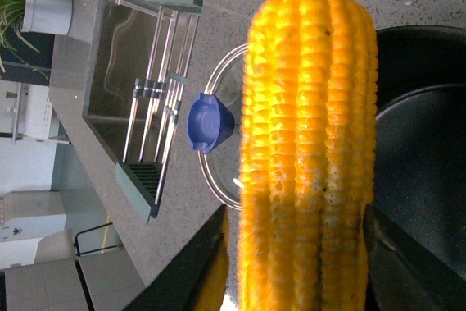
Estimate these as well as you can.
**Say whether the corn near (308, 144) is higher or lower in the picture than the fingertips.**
Higher.

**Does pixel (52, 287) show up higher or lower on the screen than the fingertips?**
Lower.

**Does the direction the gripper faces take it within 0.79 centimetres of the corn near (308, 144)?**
No.

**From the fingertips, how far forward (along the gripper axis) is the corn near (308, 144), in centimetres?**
1 centimetre.

